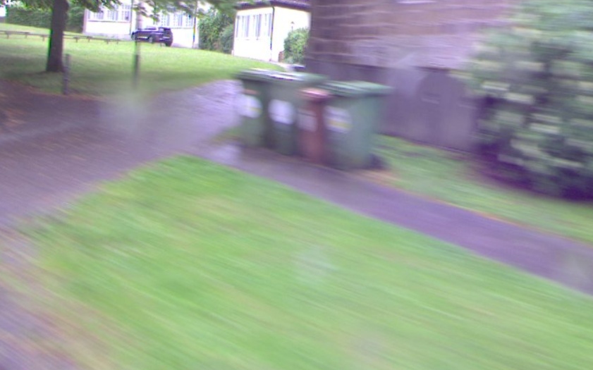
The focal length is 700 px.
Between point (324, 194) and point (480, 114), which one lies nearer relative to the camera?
point (324, 194)

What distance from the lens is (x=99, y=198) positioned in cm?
745

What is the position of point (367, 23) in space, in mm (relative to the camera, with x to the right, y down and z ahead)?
(1297, -2867, 12762)

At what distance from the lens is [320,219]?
6.51m

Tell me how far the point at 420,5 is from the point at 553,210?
5.69 meters

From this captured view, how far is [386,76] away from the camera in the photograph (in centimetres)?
1118

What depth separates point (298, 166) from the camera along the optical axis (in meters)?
9.24

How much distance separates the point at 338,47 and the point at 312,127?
16.2 feet

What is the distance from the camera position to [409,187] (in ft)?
26.0

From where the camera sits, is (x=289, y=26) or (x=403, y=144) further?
(x=289, y=26)

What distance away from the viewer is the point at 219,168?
28.4 ft

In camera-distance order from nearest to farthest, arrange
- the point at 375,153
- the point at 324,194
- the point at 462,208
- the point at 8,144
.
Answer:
the point at 462,208
the point at 324,194
the point at 375,153
the point at 8,144

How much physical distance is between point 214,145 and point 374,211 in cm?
404

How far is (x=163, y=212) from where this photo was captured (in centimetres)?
697

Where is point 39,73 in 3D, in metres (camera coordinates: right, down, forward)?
(-7.86, -3.43, 23.74)

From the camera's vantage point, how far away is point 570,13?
6.96m

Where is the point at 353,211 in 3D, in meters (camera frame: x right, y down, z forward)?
(0.57, 0.25, 6.93)

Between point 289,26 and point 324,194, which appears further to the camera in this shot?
point 289,26

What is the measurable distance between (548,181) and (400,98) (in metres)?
3.88

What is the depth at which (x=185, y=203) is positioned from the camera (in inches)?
286

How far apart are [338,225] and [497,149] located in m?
4.50

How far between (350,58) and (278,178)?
5599mm

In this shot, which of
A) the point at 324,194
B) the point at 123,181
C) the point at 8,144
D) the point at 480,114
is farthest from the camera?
the point at 8,144
